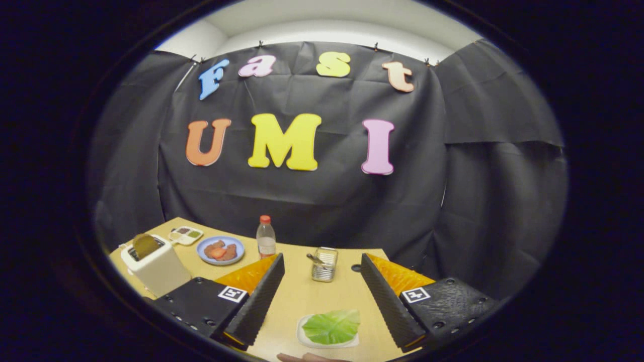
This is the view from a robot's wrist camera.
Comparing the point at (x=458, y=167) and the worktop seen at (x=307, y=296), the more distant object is the point at (x=458, y=167).
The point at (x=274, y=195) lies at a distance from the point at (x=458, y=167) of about 952 millimeters.
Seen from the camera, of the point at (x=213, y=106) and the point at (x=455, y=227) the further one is the point at (x=213, y=106).
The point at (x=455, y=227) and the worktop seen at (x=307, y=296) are 729 millimeters apart.
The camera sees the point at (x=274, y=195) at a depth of 774 millimeters.
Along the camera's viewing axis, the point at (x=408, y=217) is 781 millimeters out.
